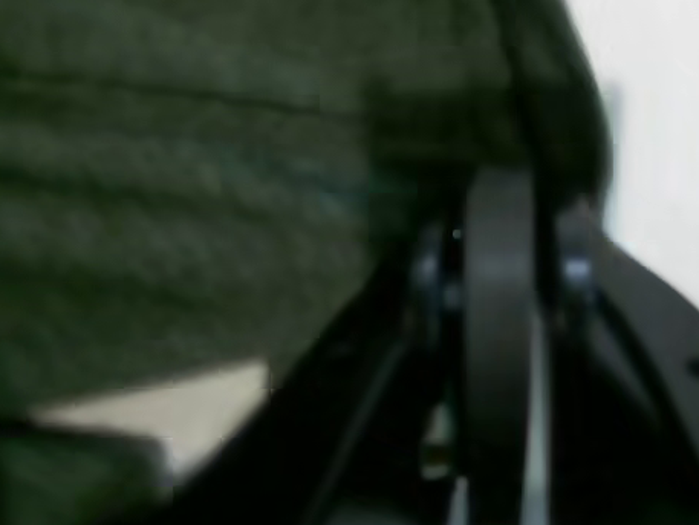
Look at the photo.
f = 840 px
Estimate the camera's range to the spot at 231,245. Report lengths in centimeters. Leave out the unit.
12.0
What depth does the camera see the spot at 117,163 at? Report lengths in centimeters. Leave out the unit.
11.9
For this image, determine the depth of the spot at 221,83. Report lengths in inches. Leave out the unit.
4.6
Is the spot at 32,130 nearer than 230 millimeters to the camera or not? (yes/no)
Yes.
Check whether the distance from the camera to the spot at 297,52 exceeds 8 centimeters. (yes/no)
Yes.
